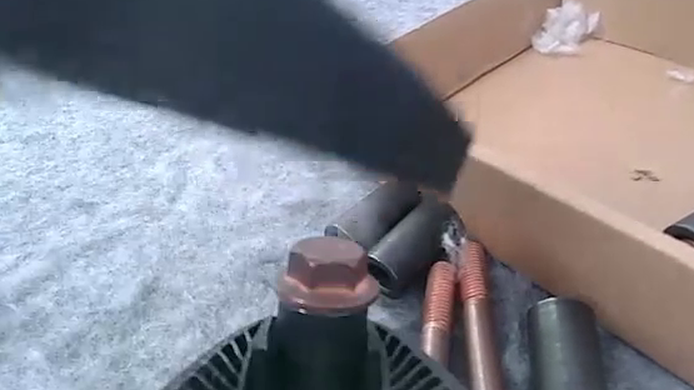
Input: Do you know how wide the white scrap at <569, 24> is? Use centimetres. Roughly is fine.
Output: 2 centimetres
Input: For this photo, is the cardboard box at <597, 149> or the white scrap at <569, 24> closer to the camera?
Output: the cardboard box
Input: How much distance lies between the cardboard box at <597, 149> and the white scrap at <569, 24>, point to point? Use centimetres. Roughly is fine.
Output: 9 centimetres
